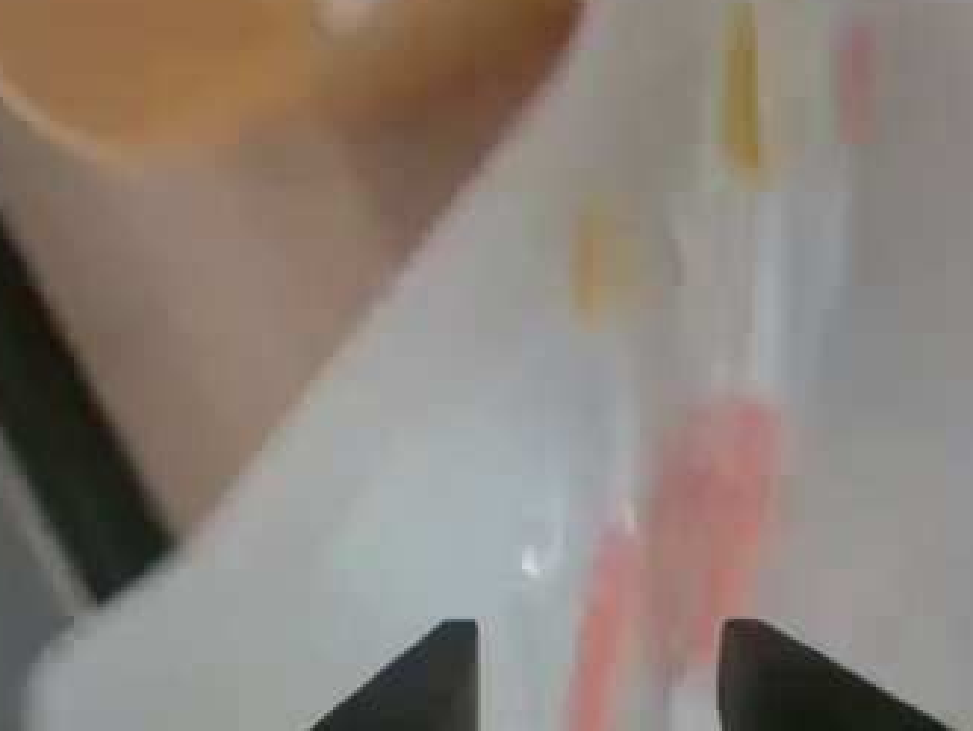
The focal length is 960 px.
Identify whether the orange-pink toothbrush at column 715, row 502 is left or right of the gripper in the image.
Right.
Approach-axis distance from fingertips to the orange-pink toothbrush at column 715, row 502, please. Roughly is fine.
Around 8 centimetres.
